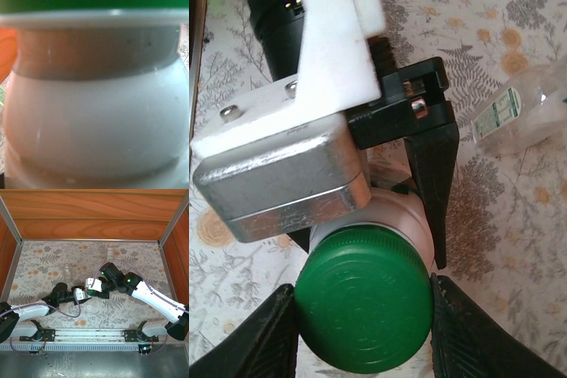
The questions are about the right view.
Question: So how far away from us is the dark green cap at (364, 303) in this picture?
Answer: 3.3 inches

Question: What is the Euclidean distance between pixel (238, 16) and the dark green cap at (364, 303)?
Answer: 15.1 inches

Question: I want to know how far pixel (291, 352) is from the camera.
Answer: 3.4 inches

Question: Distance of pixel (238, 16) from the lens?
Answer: 13.6 inches

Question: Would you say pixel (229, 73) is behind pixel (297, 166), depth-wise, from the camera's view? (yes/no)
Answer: Yes

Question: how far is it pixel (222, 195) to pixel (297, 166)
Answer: 0.8 inches

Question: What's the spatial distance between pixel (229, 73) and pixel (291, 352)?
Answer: 13.0 inches

